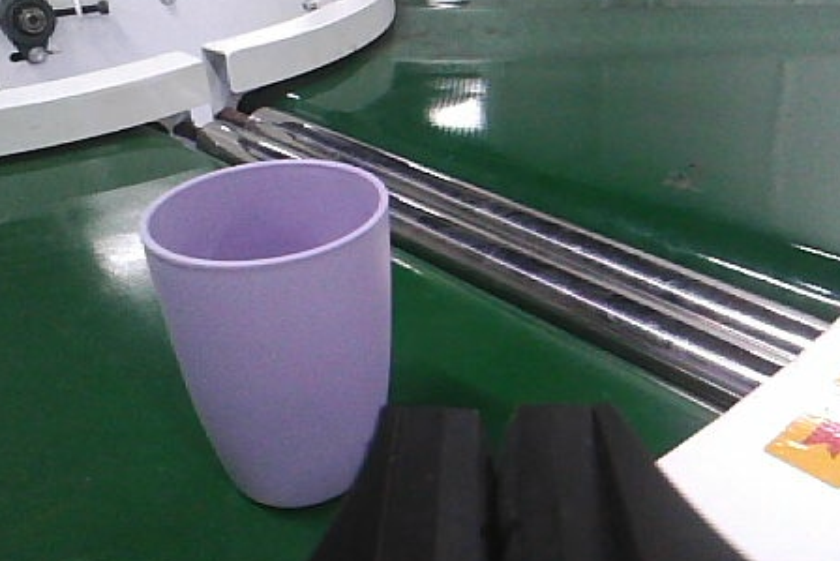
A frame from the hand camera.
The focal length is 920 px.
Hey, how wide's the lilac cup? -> 6.8 centimeters
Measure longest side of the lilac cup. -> 11.8 centimeters
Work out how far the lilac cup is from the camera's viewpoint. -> 27.1 centimeters
